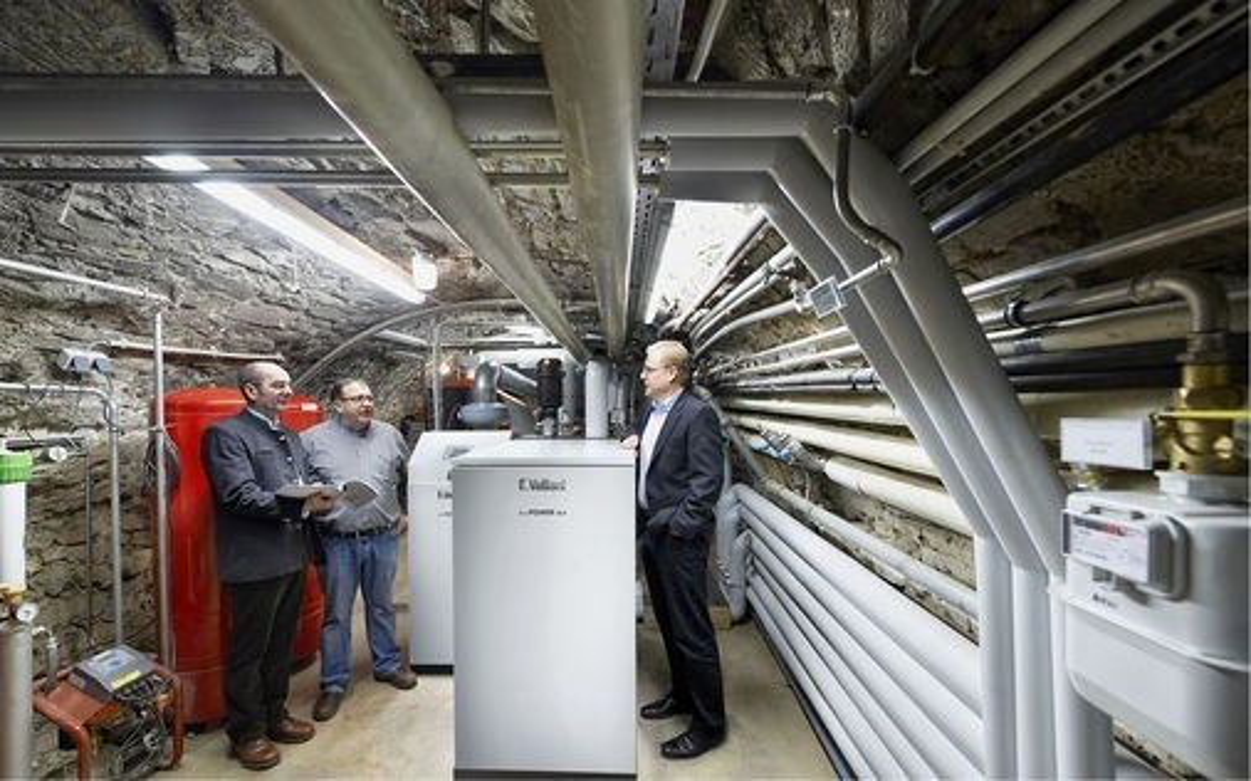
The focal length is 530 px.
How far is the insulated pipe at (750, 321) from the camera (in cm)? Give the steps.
Endpoints: (696, 352), (799, 308)
Physical size: about 39.5 cm
Size in pixels = sqrt((799 - 696)^2 + (352 - 308)^2) = 112 px
Distance = focal length * physical size / size in pixels = 530 * 39.5 / 112 = 186.9 cm
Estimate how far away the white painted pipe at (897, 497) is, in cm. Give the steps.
Endpoints: (822, 466), (971, 526)
Physical size: about 37.0 cm
Size in pixels = sqrt((971 - 822)^2 + (526 - 466)^2) = 161 px
Distance = focal length * physical size / size in pixels = 530 * 37.0 / 161 = 121.8 cm
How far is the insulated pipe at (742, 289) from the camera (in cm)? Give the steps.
Endpoints: (694, 333), (795, 251)
Physical size: about 39.7 cm
Size in pixels = sqrt((795 - 694)^2 + (333 - 251)^2) = 130 px
Distance = focal length * physical size / size in pixels = 530 * 39.7 / 130 = 161.9 cm
